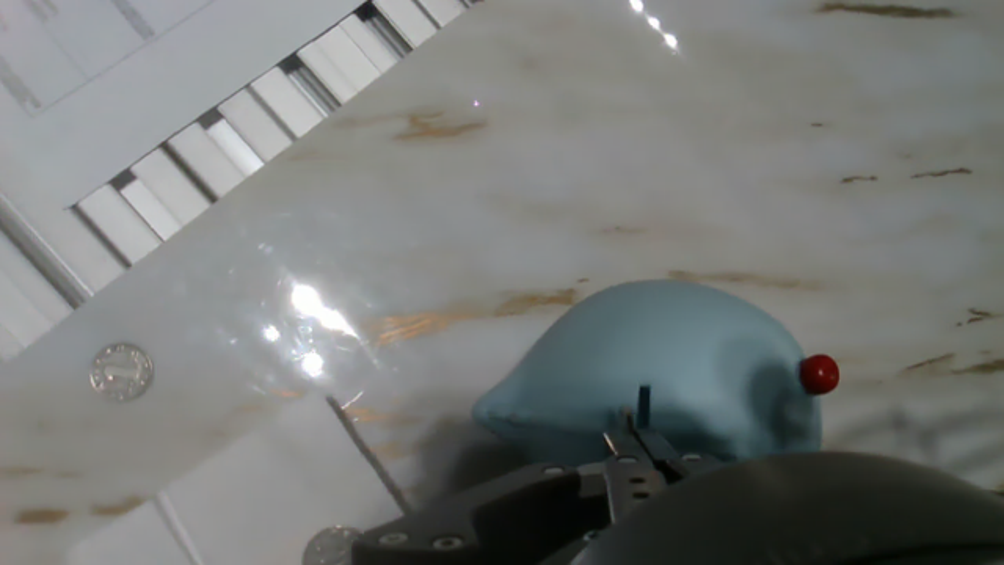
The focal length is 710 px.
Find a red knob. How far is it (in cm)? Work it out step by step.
Position in the image: (821, 371)
Opposite edges: (819, 355), (819, 394)
Size in the image = 394 - 355 = 39 px
True size ≈ 1.3 cm
Distance = focal length * true size / size in the image = 710 * 1.3 / 39 = 23.7 cm
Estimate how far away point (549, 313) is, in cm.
34.4
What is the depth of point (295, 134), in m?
0.334
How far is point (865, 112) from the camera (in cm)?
39.1
